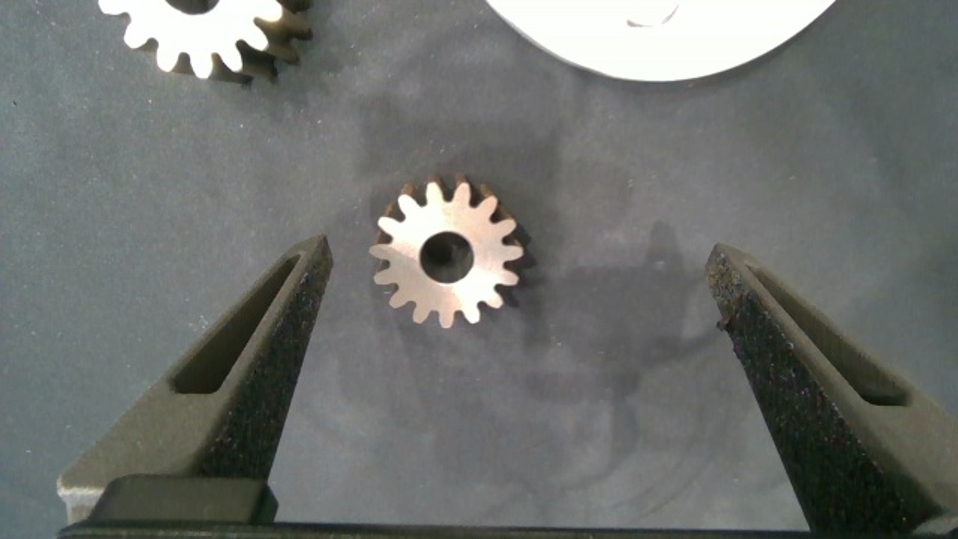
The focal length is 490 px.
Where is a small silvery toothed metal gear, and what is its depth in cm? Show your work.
Position in the image: (446, 247)
Edges: (389, 206), (500, 295)
Span in the image = sqrt((500 - 389)**2 + (295 - 206)**2) = 142 px
Actual span ~ 4.5 cm
Distance from the camera = focal length * actual span / span in the image = 490 * 4.5 / 142 = 15.5 cm
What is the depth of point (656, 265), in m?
0.168
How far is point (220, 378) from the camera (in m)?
0.085
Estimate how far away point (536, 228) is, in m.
0.160
